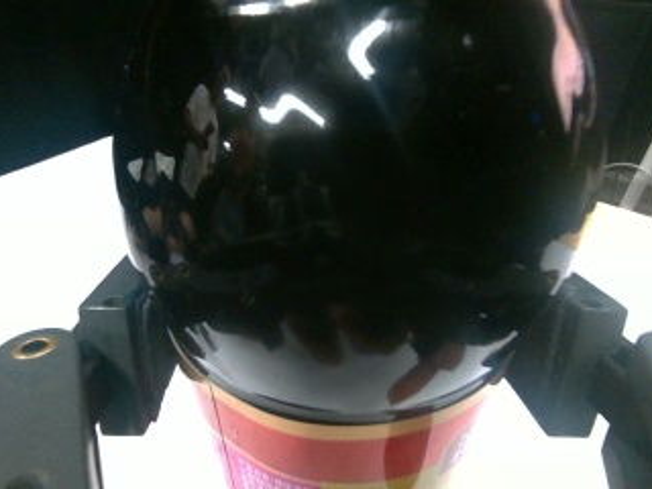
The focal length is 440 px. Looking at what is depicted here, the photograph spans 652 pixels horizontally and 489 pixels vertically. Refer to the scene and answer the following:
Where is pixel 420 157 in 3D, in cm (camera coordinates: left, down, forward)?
(-1.0, -1.0, 5.0)

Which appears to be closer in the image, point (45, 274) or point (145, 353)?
point (145, 353)

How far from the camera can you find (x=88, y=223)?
31.6 centimetres

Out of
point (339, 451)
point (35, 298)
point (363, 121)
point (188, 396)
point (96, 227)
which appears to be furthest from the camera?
point (96, 227)

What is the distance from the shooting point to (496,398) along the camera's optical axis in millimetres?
211

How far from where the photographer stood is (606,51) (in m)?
1.348

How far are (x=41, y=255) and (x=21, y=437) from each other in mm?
283

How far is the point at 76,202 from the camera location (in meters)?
0.338

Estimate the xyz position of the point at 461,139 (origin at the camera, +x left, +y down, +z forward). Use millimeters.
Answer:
(-15, -12, 50)

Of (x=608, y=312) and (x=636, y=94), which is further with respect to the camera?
(x=636, y=94)

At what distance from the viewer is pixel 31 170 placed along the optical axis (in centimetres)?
38.3

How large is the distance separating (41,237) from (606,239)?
1.366ft

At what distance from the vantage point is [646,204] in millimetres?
1460

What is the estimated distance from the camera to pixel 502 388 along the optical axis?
0.709ft

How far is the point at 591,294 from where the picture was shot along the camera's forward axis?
78mm

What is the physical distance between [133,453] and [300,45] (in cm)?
19.1

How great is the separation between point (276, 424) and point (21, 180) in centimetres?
40.3

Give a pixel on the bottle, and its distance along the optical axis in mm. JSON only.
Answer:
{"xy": [353, 184], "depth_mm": 50}
